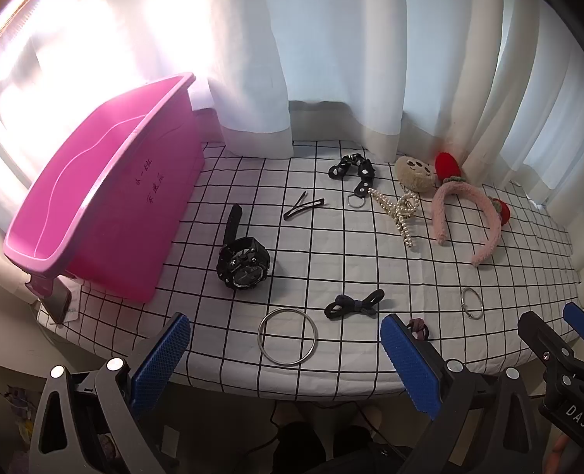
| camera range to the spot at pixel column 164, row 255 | 32.5 cm. |
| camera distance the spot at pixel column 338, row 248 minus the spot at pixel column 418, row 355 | 25.7 cm. |
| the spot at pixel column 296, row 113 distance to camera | 41.1 cm. |
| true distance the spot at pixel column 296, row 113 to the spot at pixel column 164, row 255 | 34.2 cm. |
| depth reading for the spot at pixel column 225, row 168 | 42.1 cm. |
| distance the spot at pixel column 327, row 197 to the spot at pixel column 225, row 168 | 19.7 cm. |
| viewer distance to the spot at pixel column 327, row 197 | 37.7 cm. |
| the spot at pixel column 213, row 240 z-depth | 34.5 cm. |
